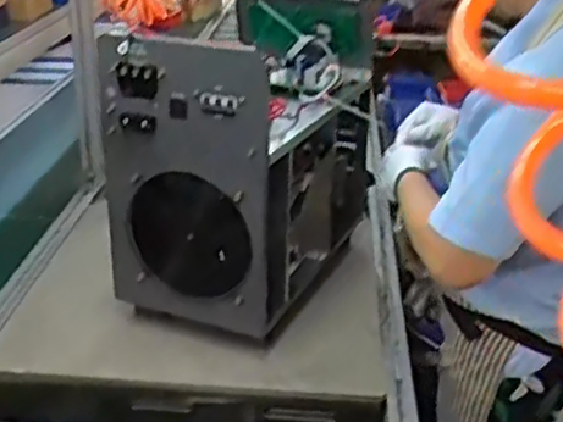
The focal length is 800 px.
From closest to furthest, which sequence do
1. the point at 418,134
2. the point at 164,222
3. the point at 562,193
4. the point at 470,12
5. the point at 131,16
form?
the point at 470,12, the point at 562,193, the point at 164,222, the point at 418,134, the point at 131,16

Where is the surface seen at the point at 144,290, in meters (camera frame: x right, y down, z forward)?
(-0.216, 0.126, 1.253)

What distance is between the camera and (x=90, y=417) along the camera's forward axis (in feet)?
4.259

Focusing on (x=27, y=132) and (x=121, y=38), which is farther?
(x=27, y=132)

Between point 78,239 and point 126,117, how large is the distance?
17.05 inches

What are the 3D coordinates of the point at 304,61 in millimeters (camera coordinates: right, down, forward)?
(40, -255, 1361)

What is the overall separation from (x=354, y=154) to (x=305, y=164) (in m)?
0.215

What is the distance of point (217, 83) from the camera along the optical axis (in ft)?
3.420

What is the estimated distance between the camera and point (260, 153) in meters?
1.056

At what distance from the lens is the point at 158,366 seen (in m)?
1.202

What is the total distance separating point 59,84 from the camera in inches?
76.29

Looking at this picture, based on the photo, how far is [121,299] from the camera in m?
1.277

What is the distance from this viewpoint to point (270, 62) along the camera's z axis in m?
1.350

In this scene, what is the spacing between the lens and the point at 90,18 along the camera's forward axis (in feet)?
5.322

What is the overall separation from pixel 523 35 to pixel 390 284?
0.517 m

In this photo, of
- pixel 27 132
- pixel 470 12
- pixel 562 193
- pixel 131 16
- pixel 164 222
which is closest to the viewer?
pixel 470 12

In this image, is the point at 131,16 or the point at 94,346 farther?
the point at 131,16

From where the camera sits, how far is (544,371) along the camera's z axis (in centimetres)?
110.1

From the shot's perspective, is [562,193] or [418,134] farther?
[418,134]

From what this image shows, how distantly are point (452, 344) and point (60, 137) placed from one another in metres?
1.225

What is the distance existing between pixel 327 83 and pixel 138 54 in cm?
35.3

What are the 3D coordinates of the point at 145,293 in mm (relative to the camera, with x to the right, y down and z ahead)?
(-214, 130, 1254)

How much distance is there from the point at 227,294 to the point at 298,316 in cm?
18.0
